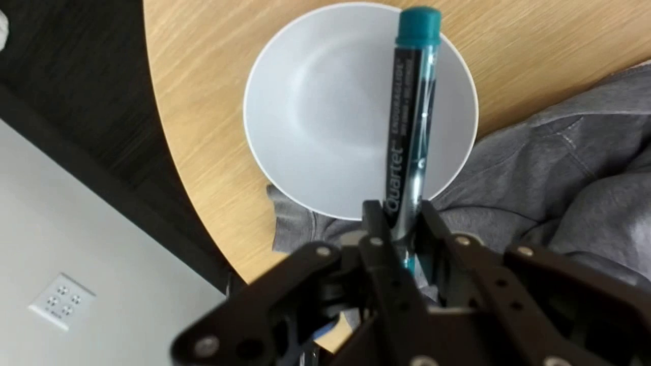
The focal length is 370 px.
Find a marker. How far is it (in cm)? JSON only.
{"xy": [410, 112], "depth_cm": 13.1}
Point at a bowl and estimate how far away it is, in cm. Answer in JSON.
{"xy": [325, 116], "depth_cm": 32.8}
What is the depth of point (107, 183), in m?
1.297
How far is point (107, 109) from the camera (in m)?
1.167
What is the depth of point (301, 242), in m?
0.402
